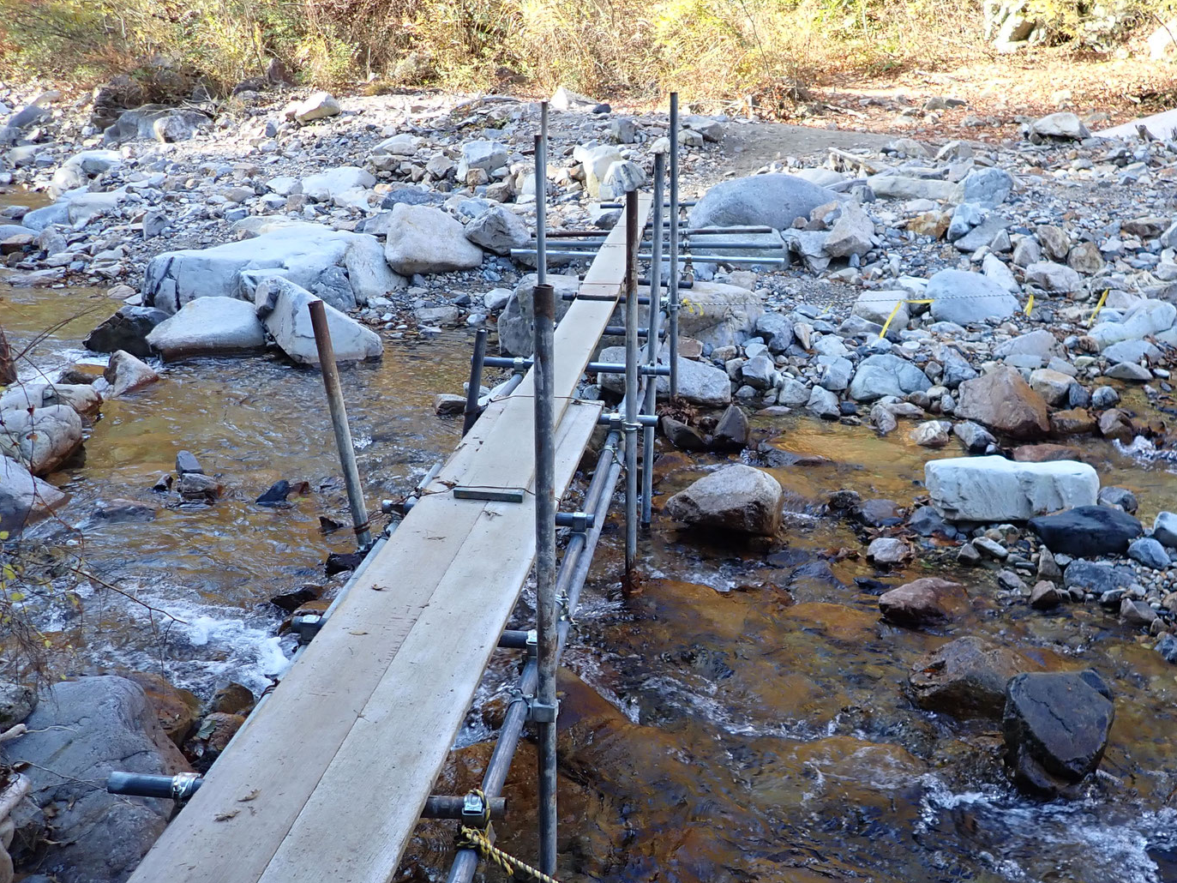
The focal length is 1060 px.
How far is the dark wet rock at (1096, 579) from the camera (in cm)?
579.3
